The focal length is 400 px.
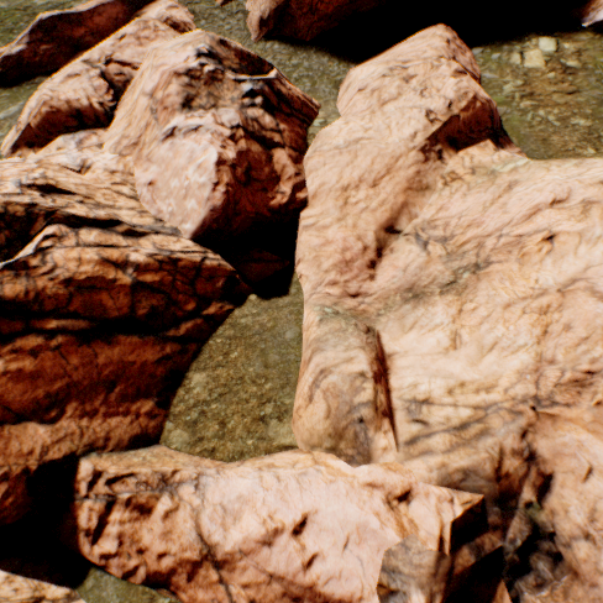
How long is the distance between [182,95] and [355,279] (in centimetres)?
1407

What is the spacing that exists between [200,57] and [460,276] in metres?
18.8

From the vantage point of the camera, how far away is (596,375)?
13082 mm

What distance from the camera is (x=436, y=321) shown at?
16432mm

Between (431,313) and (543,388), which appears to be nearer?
(543,388)

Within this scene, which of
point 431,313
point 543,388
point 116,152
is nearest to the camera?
point 543,388

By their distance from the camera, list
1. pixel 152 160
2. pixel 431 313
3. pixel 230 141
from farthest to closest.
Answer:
pixel 152 160 > pixel 230 141 > pixel 431 313

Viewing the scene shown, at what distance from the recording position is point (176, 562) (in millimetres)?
13765

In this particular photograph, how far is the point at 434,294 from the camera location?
56.2 feet

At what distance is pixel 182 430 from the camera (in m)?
16.6

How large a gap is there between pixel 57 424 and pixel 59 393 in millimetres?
1084

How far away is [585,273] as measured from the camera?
44.9 ft

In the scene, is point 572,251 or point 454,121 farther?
point 454,121

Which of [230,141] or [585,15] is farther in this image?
[585,15]

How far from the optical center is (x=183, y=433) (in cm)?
1649

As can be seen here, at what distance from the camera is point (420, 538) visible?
39.3 feet

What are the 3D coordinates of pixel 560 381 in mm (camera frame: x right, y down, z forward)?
(8989, 2739, 13491)

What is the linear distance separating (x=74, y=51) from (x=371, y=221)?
31347mm

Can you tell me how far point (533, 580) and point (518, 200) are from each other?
539 inches

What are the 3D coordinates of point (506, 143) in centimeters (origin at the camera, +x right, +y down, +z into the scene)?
(1227, -945, 2294)

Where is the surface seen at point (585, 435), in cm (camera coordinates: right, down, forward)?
(937, 440, 1288)

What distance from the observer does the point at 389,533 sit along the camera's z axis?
12256 millimetres

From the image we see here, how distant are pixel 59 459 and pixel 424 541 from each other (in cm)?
1249
